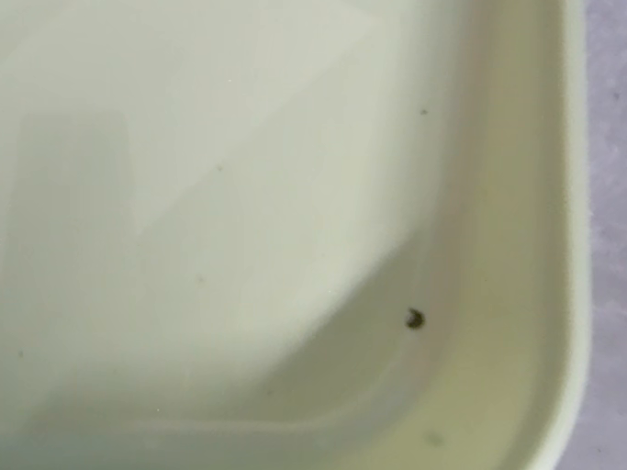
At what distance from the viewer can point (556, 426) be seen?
116 mm

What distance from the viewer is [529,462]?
109 mm

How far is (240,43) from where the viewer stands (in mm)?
114

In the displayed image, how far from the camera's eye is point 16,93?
0.099 m

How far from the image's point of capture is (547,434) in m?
0.115

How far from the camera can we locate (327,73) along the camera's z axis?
12.4 centimetres

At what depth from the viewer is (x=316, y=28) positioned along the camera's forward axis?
12.2 centimetres

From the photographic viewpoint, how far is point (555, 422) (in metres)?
0.117
